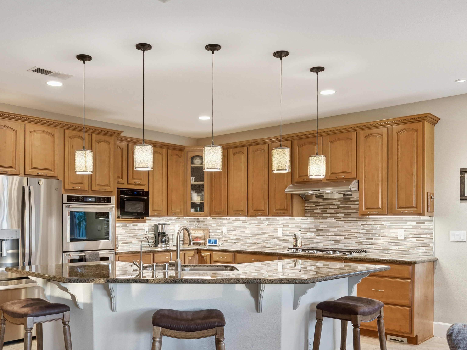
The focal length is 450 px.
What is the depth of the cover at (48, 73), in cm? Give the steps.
Endpoints: (30, 68), (69, 77)
Actual span ≈ 38.1 cm
Span in the image = sqrt((69 - 30)^2 + (77 - 68)^2) = 40 px
Distance = focal length * actual span / span in the image = 450 * 38.1 / 40 = 428.6 cm
